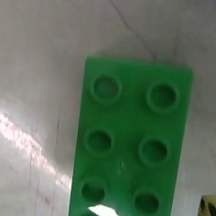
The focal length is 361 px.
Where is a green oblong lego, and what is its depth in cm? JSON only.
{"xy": [133, 165], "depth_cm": 10.7}
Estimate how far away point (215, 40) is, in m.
0.116
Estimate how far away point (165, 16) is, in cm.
11.9
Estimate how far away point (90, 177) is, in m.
0.108
